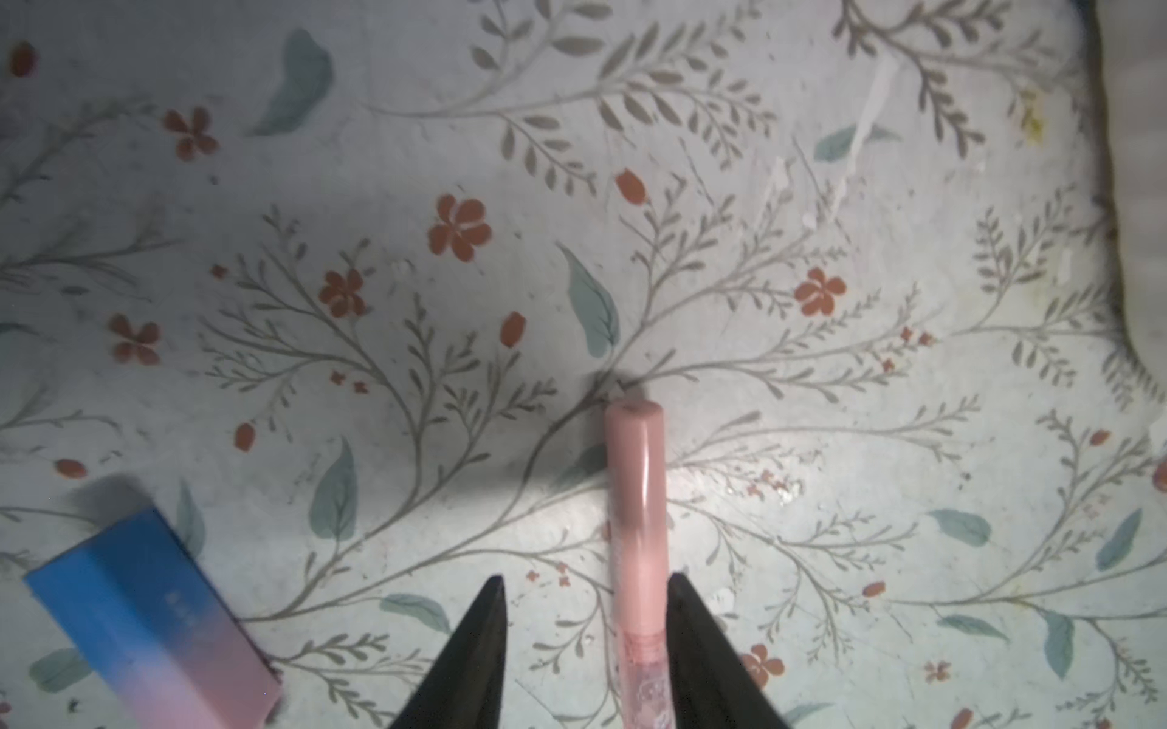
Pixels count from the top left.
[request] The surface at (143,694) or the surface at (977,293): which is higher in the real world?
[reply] the surface at (143,694)
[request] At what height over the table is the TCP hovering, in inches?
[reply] 1.3 inches
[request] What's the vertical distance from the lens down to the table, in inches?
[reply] 4.6 inches
